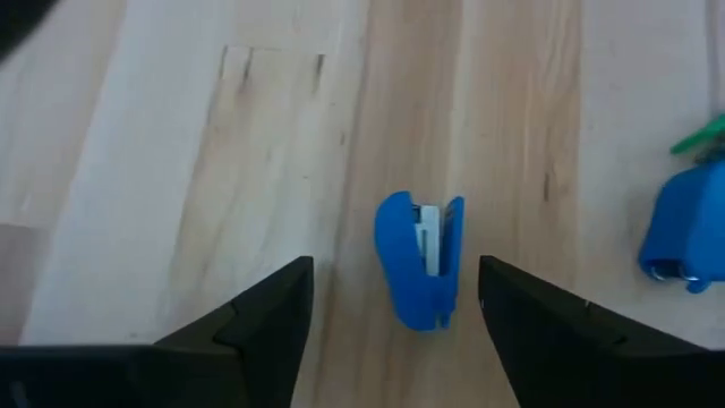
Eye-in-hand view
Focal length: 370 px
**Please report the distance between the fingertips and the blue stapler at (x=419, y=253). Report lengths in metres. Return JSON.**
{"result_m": 0.013}

